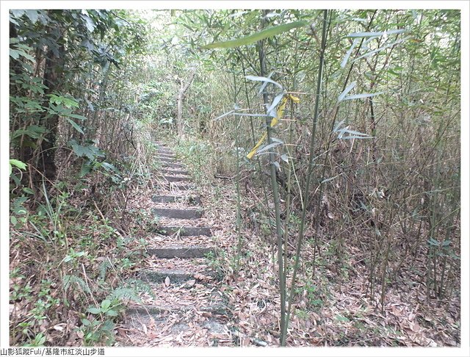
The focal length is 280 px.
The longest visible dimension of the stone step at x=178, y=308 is 0.88m.
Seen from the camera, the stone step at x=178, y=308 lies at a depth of 2.41m.
